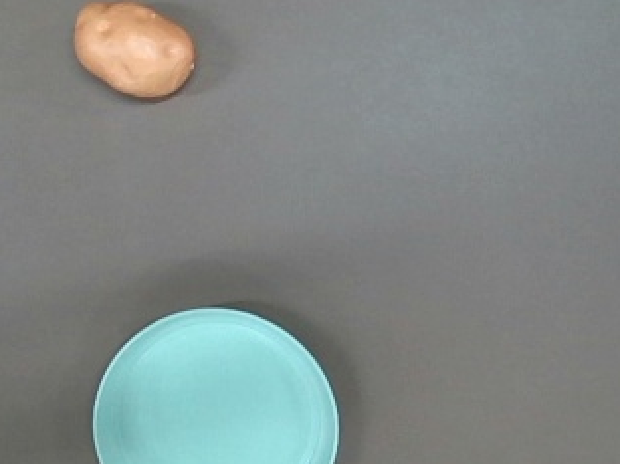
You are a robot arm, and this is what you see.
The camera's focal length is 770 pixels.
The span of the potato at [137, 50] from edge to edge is 64 millimeters.
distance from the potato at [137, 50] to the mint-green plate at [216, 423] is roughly 304 millimeters
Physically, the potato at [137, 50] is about 92 millimeters in length.
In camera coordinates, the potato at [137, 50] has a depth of 555 millimeters.
